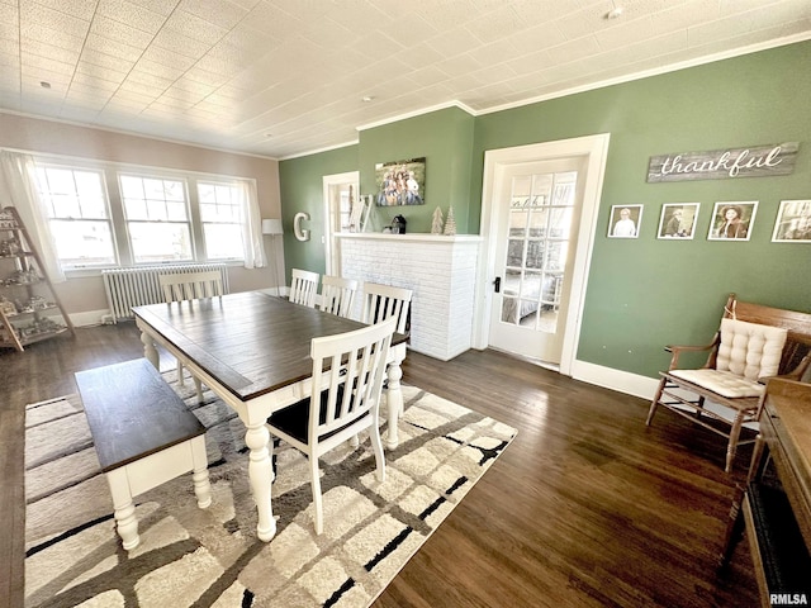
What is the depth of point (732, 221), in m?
2.19
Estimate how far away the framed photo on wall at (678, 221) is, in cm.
238.3
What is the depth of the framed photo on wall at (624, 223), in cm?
260.5
